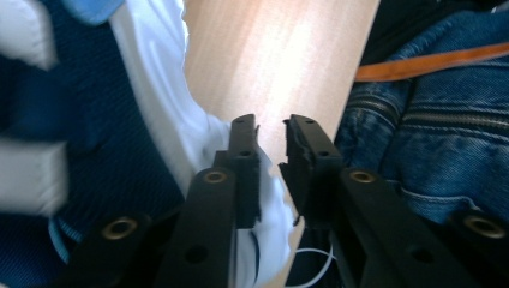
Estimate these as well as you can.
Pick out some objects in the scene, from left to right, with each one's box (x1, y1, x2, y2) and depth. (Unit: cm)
- blue denim jeans: [336, 12, 509, 223], 17.2 cm
- orange strap: [355, 43, 509, 82], 23.2 cm

